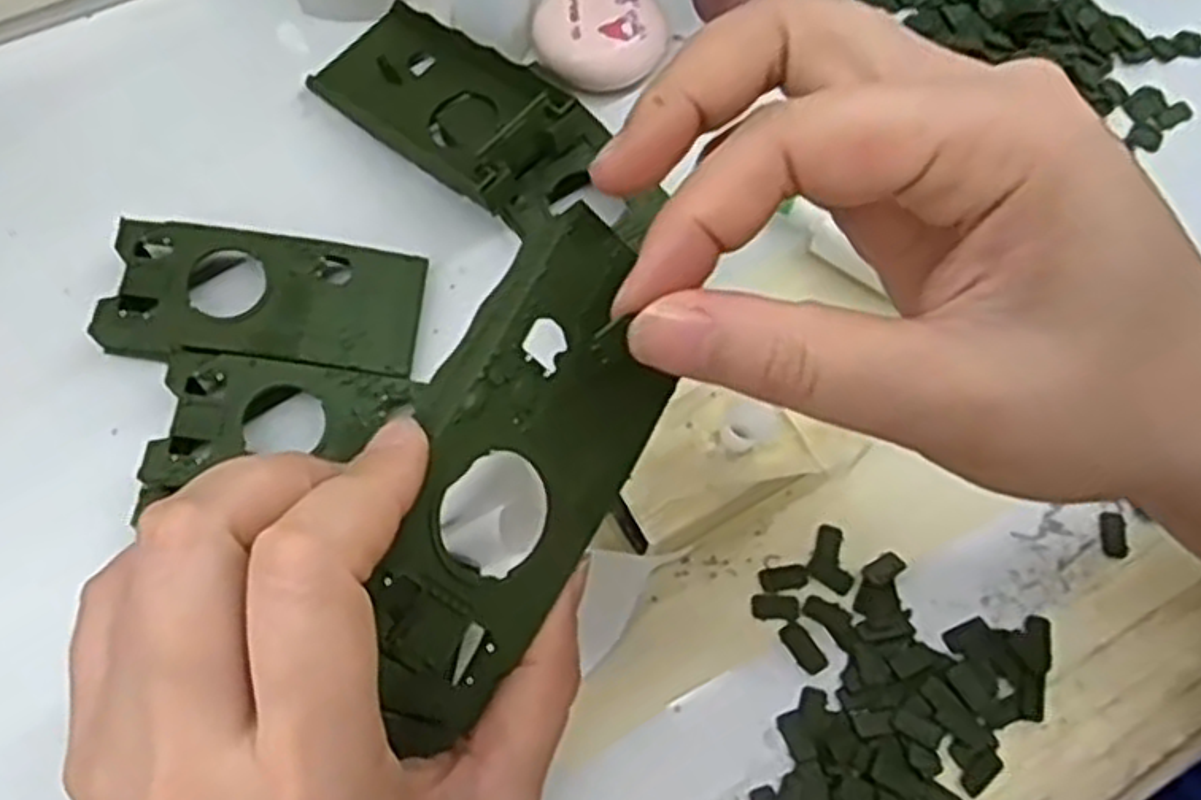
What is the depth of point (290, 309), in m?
0.327
